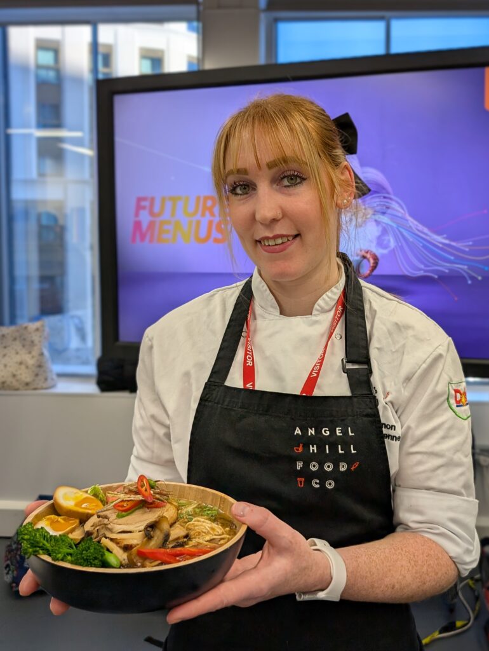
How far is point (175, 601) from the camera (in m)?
0.415
